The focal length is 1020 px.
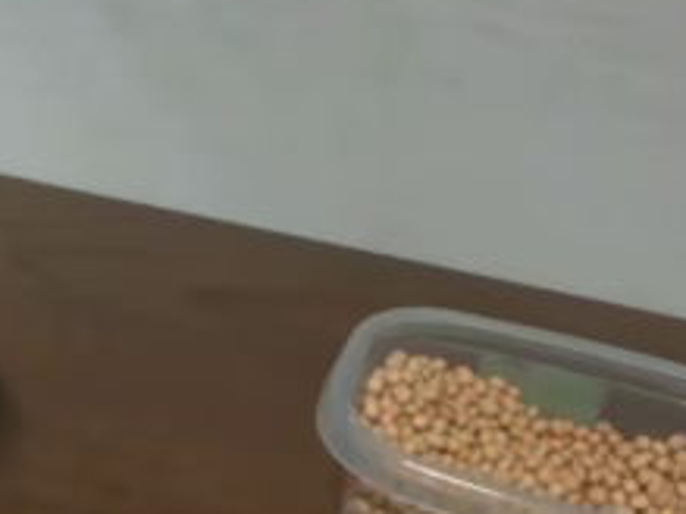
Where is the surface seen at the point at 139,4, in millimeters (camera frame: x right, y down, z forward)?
(-119, -145, 595)

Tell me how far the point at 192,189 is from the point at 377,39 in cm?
14.3

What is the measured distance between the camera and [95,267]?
547 mm

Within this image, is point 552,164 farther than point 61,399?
Yes

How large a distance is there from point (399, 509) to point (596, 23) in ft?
1.12

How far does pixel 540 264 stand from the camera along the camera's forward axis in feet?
2.04

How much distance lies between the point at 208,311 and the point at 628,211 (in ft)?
0.81

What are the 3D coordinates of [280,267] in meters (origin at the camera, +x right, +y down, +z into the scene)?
(-0.037, 0.007, 0.588)

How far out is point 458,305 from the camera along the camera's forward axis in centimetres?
58.5

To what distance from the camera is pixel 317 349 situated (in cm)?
51.0

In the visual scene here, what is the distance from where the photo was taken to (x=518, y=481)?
0.36 metres

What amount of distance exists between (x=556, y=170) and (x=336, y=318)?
0.16 m

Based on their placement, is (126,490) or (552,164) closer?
(126,490)

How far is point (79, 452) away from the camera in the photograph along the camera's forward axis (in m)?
0.40

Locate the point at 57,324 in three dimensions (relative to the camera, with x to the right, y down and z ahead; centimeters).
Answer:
(-14.0, 3.3, 48.6)

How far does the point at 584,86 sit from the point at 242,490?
1.018 feet

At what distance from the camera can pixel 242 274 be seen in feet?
1.89

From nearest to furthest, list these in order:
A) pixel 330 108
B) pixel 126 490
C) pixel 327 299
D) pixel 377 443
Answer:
1. pixel 377 443
2. pixel 126 490
3. pixel 327 299
4. pixel 330 108

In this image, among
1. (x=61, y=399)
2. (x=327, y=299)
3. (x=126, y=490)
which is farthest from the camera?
(x=327, y=299)

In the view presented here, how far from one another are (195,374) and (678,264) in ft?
0.98

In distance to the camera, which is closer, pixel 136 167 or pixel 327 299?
pixel 327 299

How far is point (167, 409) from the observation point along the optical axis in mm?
438

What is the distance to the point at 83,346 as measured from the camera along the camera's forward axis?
18.57 inches
